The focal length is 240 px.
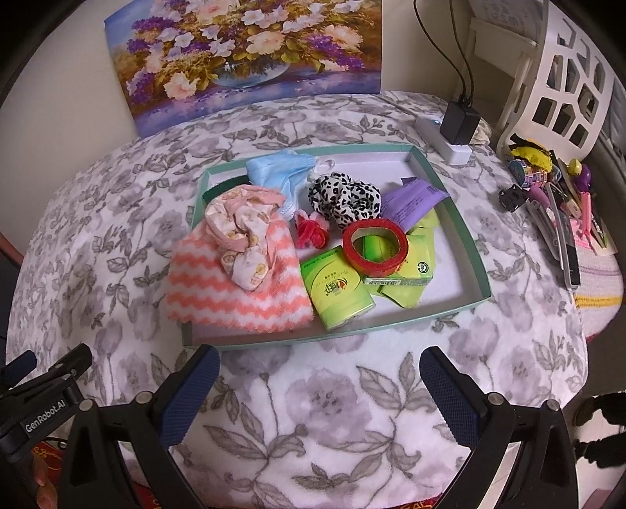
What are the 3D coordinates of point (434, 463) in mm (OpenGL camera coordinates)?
(104, -166, -145)

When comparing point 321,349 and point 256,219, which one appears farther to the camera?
point 321,349

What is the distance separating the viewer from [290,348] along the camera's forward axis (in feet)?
0.666

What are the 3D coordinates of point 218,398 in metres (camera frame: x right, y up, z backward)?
(-0.088, -0.110, -0.183)

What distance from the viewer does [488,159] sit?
12.57 inches

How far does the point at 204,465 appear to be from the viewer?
0.152 meters

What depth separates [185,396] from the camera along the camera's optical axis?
72 millimetres

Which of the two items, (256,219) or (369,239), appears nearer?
(256,219)

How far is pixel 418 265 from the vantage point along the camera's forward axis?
19.9 centimetres

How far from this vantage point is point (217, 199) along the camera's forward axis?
0.586 feet

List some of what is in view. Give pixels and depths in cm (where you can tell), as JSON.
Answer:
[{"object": "mask", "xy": [277, 172], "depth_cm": 21.8}, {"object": "painting", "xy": [250, 54]}, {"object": "scrunchie", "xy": [344, 196], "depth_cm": 20.7}, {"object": "tray", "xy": [465, 242], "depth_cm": 22.0}, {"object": "towel", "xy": [234, 293], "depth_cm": 18.0}, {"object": "tape ring", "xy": [376, 242]}]

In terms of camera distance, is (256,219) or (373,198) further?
(373,198)

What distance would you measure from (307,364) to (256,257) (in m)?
0.099

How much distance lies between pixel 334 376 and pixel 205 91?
1.864 feet

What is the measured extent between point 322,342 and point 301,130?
1.074 ft

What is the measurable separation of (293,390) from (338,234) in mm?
160

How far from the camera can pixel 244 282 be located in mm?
167

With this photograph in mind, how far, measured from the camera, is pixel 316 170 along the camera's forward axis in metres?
0.292
